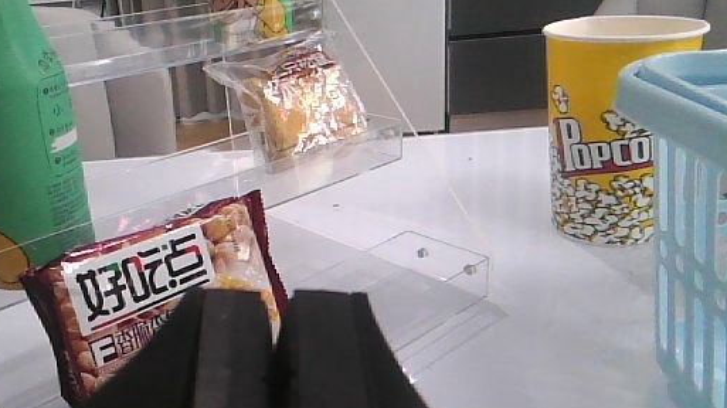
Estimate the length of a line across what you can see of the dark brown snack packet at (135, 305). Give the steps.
Real size ≈ 13.3 cm
Edge pixels: (49, 335), (270, 259)
Apparent size = √((270 - 49)² + (335 - 259)²) = 234 px
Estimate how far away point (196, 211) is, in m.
0.398
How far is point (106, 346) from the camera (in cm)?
34.7
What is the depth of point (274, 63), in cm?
50.8
